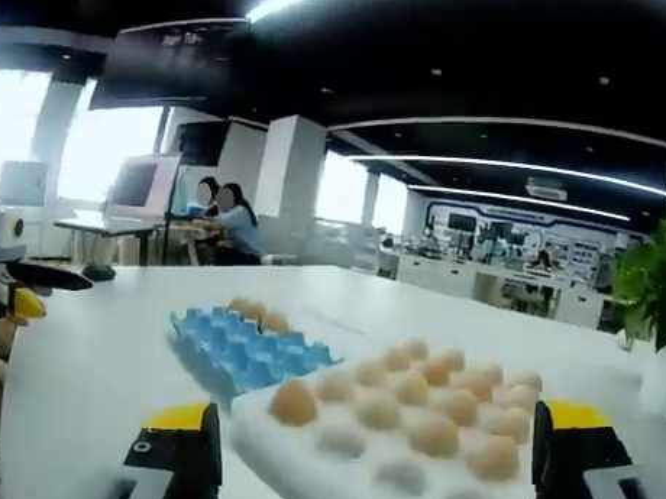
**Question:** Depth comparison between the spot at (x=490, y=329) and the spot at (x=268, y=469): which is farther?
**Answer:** the spot at (x=490, y=329)

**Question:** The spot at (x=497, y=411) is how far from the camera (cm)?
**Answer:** 22.1 centimetres

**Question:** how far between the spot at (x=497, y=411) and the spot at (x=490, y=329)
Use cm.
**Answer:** 49.2 centimetres

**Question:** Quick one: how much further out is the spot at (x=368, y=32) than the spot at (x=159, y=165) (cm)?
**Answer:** 136.1 centimetres

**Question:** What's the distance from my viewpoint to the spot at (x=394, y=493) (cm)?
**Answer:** 13.7 centimetres

